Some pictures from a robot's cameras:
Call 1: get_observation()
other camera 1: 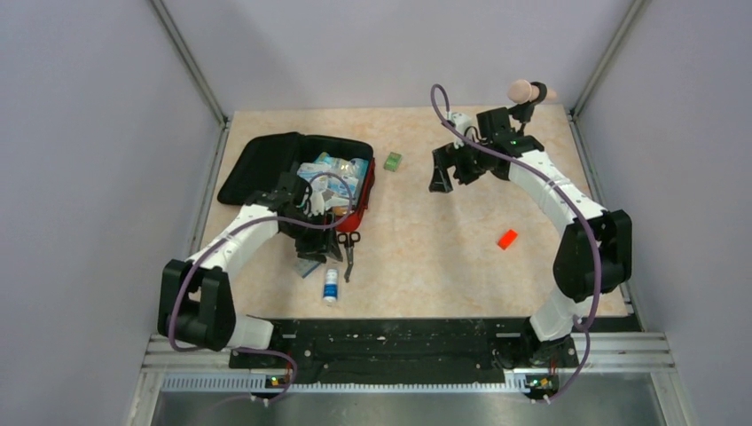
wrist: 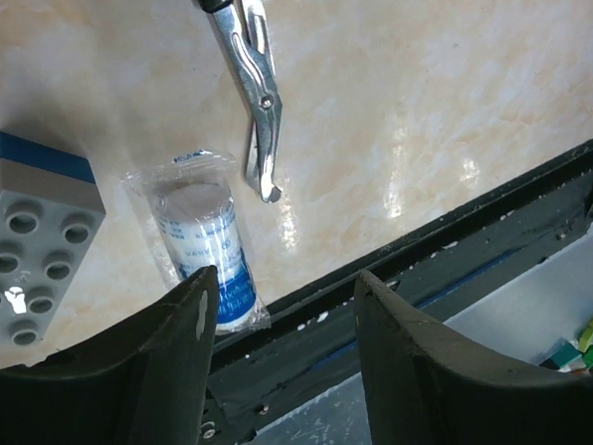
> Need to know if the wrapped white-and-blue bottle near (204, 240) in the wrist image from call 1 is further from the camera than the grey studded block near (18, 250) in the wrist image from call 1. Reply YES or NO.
YES
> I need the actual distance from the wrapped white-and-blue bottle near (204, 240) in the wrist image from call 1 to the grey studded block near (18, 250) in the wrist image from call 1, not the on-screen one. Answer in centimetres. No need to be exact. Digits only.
7
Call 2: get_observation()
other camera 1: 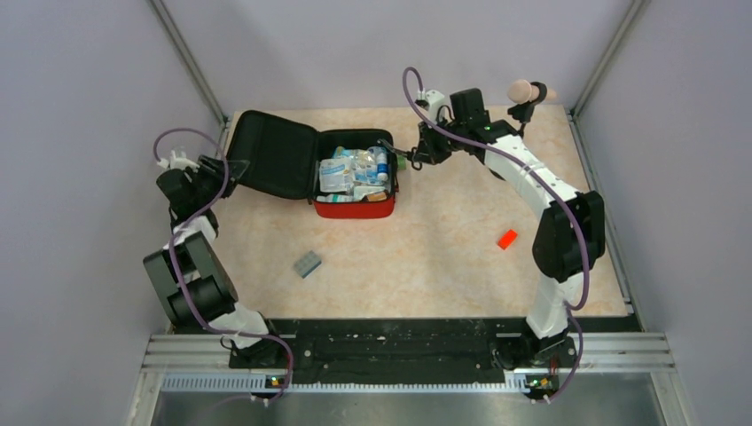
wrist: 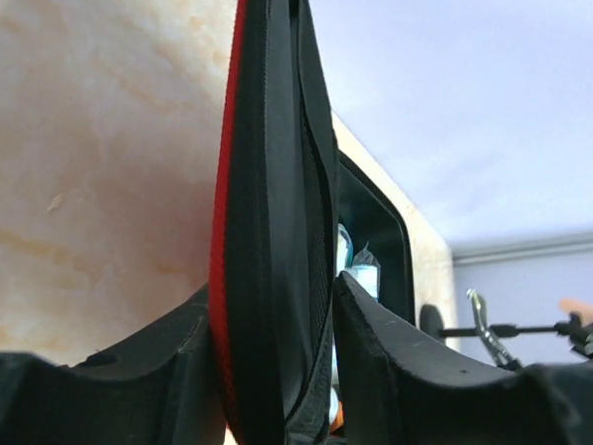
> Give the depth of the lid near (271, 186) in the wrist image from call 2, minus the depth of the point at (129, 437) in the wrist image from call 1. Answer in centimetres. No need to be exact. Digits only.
2
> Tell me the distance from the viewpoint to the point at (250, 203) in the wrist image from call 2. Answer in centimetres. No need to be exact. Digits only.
9
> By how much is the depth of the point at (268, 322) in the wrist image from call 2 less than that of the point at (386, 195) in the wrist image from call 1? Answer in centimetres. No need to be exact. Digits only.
19
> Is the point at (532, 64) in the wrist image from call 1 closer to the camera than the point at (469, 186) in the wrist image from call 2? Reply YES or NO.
YES
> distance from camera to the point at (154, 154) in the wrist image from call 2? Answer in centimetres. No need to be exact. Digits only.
33
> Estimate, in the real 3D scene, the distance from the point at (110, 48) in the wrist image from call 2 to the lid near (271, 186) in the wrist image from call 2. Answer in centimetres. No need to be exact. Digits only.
28
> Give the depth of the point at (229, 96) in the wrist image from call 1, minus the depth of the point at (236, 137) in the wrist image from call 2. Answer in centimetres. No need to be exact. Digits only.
9
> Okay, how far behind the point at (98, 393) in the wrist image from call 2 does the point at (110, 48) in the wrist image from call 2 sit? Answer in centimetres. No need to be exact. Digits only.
27
